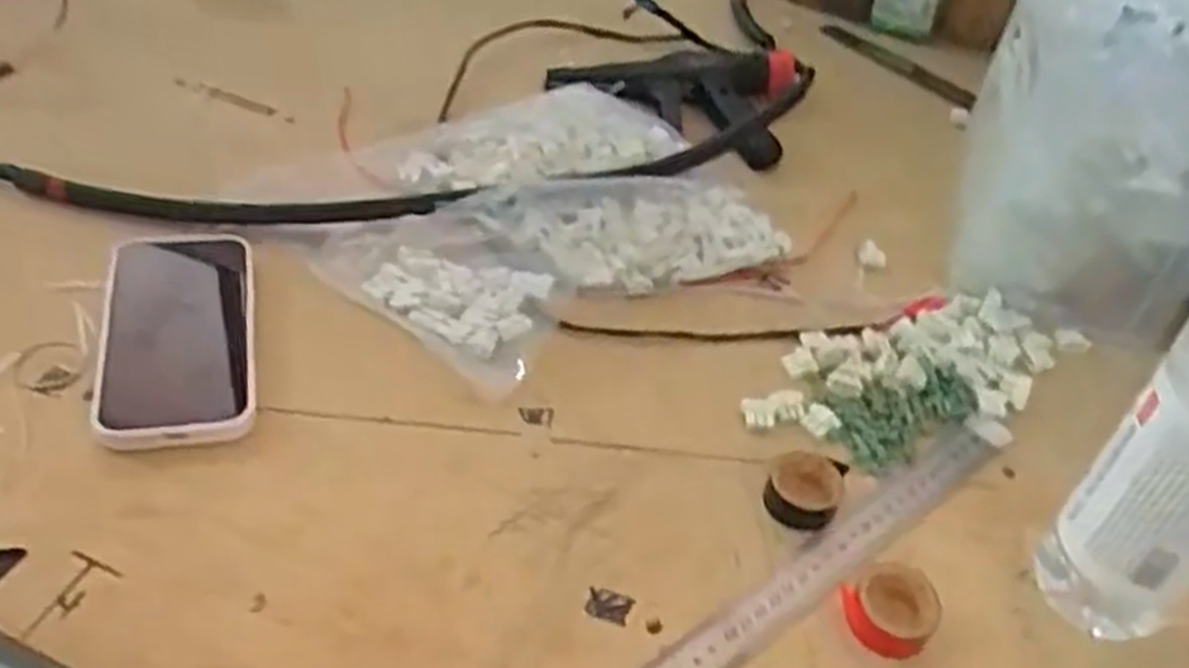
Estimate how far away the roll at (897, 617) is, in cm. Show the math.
Edge pixels: (842, 609), (941, 609)
Real size ≈ 4.4 cm
Size in the image = 941 - 842 = 99 px
Focal length ≈ 1010 px
Distance from the camera = focal length × real size / size in the image = 1010 × 4.4 / 99 = 44.9 cm
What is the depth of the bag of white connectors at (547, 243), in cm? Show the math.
Edge pixels: (234, 190), (789, 250)
Real size ≈ 35.2 cm
Size in the image = √((789 - 234)² + (250 - 190)²) = 558 px
Distance from the camera = focal length × real size / size in the image = 1010 × 35.2 / 558 = 63.7 cm
